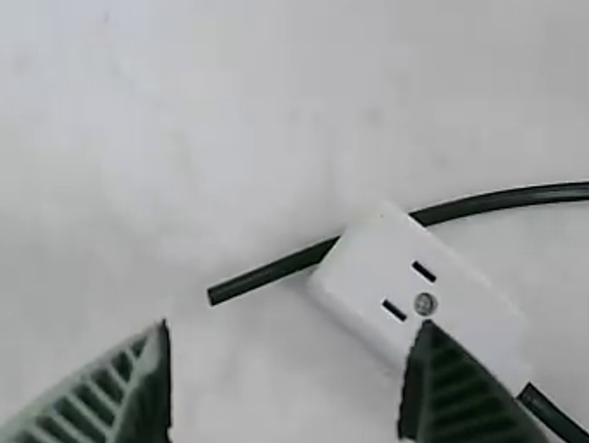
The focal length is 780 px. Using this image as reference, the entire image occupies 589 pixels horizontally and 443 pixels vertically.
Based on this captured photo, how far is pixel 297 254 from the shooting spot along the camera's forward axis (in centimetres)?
19.1

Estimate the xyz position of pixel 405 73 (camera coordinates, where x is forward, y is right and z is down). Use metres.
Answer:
(0.207, 0.028, -0.038)

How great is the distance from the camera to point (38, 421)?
3.88 inches

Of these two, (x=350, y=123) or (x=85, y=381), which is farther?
(x=350, y=123)

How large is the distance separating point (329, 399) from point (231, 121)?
72 mm

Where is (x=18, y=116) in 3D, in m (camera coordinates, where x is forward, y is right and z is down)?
(0.191, -0.070, -0.027)

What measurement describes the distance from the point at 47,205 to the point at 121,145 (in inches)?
0.94

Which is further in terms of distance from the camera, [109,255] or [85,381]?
[109,255]

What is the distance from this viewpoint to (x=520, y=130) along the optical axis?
207mm

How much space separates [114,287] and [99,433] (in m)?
0.092

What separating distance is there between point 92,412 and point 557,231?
14.0 centimetres

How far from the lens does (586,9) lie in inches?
8.40

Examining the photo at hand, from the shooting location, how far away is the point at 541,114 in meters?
0.208

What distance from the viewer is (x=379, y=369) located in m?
0.191

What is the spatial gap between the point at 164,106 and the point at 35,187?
0.126ft

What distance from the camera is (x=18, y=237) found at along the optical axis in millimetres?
185

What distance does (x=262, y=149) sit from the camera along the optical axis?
0.652ft

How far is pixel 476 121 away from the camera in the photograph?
0.678 ft

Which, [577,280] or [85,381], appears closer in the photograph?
[85,381]

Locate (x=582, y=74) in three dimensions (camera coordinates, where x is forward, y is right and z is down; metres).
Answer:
(0.211, 0.073, -0.038)

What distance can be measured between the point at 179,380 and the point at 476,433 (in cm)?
9.9
